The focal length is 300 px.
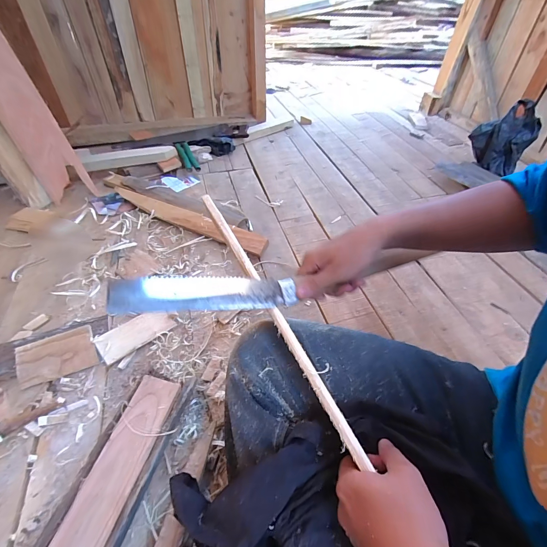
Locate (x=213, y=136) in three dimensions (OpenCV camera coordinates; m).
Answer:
(-0.232, -0.530, 1.173)

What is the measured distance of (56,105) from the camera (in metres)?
1.217

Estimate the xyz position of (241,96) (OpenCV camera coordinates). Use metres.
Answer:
(-0.140, -0.775, 1.322)

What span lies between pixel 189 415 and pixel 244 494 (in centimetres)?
23.4

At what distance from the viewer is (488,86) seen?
49.20 inches

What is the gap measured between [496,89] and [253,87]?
0.995 m

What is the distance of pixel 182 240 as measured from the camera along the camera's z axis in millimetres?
808

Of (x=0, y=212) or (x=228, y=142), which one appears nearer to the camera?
(x=0, y=212)

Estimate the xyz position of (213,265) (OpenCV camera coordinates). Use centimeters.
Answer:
(-14.8, -1.9, 74.3)

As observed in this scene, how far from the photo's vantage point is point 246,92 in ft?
4.320

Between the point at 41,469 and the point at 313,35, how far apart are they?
289.5 centimetres

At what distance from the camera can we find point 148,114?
1272mm

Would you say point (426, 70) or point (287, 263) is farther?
point (426, 70)

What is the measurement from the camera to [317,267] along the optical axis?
0.371 m

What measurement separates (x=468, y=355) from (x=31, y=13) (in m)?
1.660

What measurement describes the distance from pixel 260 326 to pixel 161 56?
4.128 ft

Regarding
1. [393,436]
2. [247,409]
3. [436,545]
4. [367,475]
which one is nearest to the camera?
[436,545]

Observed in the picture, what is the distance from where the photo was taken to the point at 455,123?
1.368 meters

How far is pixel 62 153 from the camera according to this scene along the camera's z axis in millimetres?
913

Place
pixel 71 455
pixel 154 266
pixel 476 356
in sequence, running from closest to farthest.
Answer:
pixel 71 455, pixel 476 356, pixel 154 266

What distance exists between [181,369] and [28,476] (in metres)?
0.250

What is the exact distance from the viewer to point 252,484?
29.5 cm

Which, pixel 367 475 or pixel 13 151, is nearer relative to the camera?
pixel 367 475
